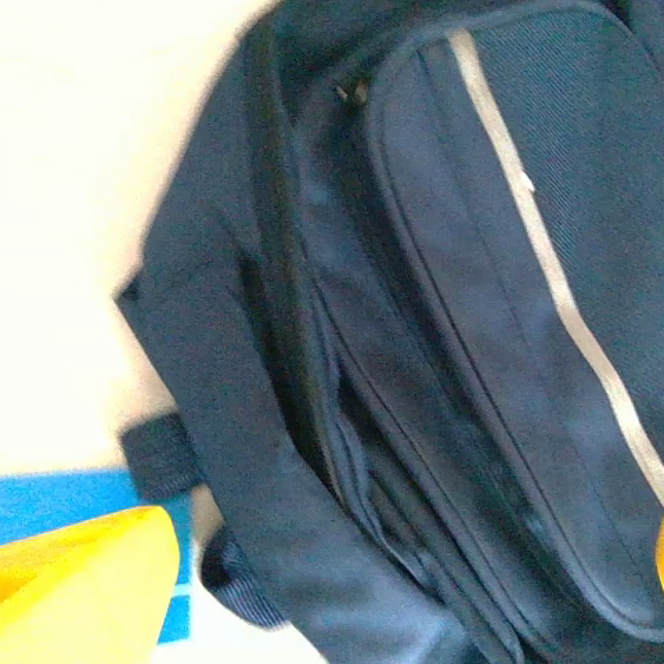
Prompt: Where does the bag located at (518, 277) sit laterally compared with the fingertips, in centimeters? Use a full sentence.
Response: The arm's lateral step to align the jaws with the bag located at (518, 277) is 3.7 cm right.

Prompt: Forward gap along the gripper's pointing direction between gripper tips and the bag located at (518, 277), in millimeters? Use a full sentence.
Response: Projected onto the approach axis, the distance from the fingertips to the bag located at (518, 277) comes to 116 mm.

